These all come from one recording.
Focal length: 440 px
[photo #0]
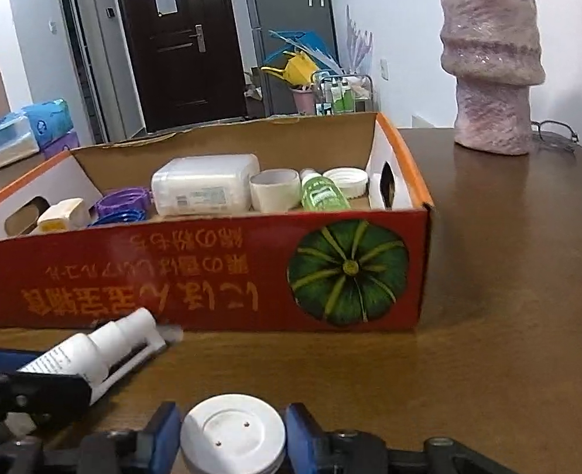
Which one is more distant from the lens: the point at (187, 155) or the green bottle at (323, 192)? point at (187, 155)
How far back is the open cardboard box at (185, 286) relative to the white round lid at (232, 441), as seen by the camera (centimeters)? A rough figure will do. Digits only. 9
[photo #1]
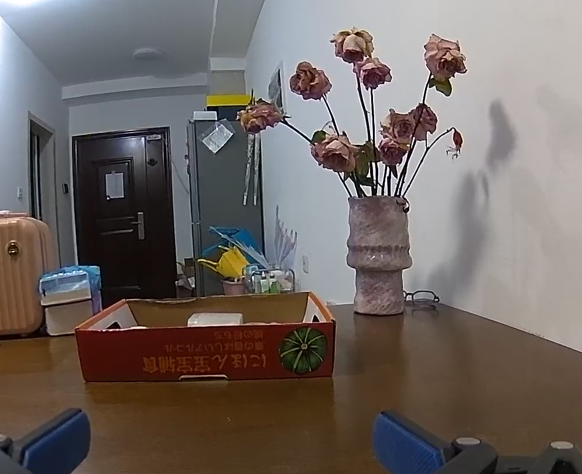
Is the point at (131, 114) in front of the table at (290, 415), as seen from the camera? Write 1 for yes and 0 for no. 0
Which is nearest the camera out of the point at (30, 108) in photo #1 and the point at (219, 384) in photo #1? point at (219, 384) in photo #1
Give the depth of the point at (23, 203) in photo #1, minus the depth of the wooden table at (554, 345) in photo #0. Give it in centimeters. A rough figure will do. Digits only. 300
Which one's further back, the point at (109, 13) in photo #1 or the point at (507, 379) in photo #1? point at (109, 13) in photo #1
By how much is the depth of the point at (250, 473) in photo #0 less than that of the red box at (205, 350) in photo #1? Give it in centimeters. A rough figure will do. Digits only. 38
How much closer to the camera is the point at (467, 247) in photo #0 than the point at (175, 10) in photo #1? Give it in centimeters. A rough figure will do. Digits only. 285
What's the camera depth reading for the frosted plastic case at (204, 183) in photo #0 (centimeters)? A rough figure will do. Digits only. 36
